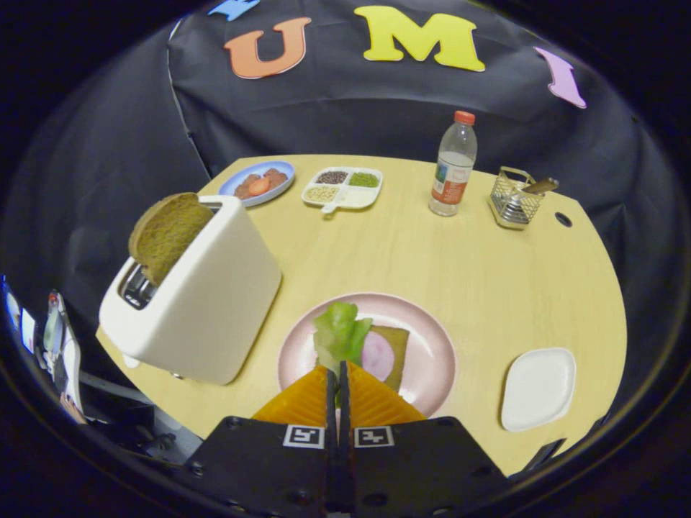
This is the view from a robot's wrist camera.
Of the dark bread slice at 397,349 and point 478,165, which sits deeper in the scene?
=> point 478,165
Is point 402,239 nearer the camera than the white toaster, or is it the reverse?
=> the white toaster
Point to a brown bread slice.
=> 165,234
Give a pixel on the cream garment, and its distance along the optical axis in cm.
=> not in this picture
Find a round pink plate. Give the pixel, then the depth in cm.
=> 435,359, 23.2 cm
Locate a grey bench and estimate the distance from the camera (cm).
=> not found
